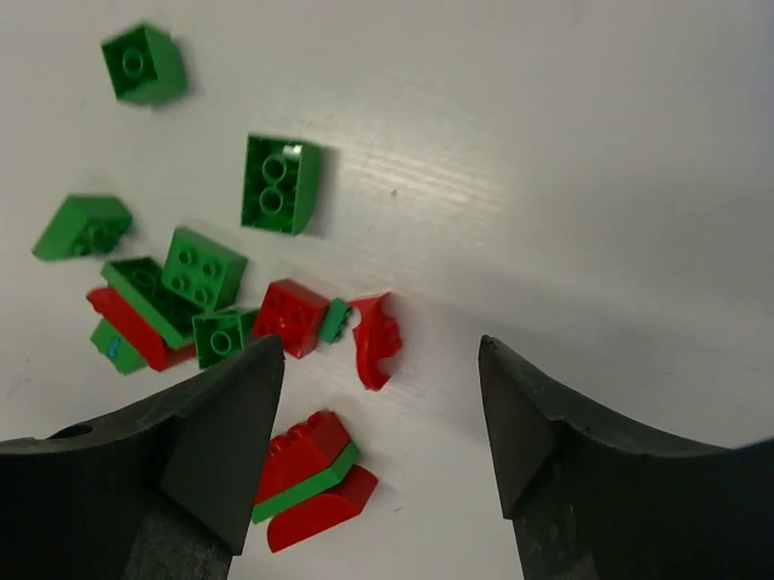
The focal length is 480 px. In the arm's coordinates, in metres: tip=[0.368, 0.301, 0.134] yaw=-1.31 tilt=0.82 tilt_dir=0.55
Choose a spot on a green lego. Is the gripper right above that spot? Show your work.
Green lego: at (283, 166)
Going straight down, the gripper lands at: (445, 306)
Offset right in the picture ≈ -0.077 m
Offset up in the picture ≈ 0.070 m
Picture right, in the arm's axes = (cos(yaw), sin(yaw)) = (cos(-1.31), sin(-1.31)) = (0.258, -0.966)
Picture up, in the arm's axes = (-sin(yaw), cos(yaw)) = (0.966, 0.258)
Move = offset right * picture right + offset up * picture up = -0.077 * (0.258, -0.966) + 0.070 * (0.966, 0.258) = (0.048, 0.092) m
Goal = tip + move = (0.368, 0.301) + (0.048, 0.092) = (0.416, 0.393) m
Length of the move = sqrt(0.048^2 + 0.092^2) = 0.104 m
Lined up (within 0.02 m)? 0.104 >= 0.02, so no
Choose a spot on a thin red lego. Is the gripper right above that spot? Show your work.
Thin red lego: at (105, 301)
Going straight down, the gripper lands at: (445, 306)
Offset right in the picture ≈ -0.188 m
Offset up in the picture ≈ -0.001 m
Picture right, in the arm's axes = (cos(yaw), sin(yaw)) = (cos(-1.31), sin(-1.31)) = (0.258, -0.966)
Picture up, in the arm's axes = (-sin(yaw), cos(yaw)) = (0.966, 0.258)
Move = offset right * picture right + offset up * picture up = -0.188 * (0.258, -0.966) + (-0.001) * (0.966, 0.258) = (-0.049, 0.181) m
Goal = tip + move = (0.368, 0.301) + (-0.049, 0.181) = (0.319, 0.482) m
Length of the move = sqrt((-0.049)^2 + 0.181^2) = 0.188 m
Lined up (within 0.02 m)? 0.188 >= 0.02, so no
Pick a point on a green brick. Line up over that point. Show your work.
Green brick: at (136, 278)
Going straight down, the gripper lands at: (445, 306)
Offset right in the picture ≈ -0.174 m
Offset up in the picture ≈ 0.012 m
Picture right, in the arm's axes = (cos(yaw), sin(yaw)) = (cos(-1.31), sin(-1.31)) = (0.258, -0.966)
Picture up, in the arm's axes = (-sin(yaw), cos(yaw)) = (0.966, 0.258)
Move = offset right * picture right + offset up * picture up = -0.174 * (0.258, -0.966) + 0.012 * (0.966, 0.258) = (-0.033, 0.171) m
Goal = tip + move = (0.368, 0.301) + (-0.033, 0.171) = (0.335, 0.472) m
Length of the move = sqrt((-0.033)^2 + 0.171^2) = 0.174 m
Lined up already (within 0.02 m)? 0.174 >= 0.02, so no
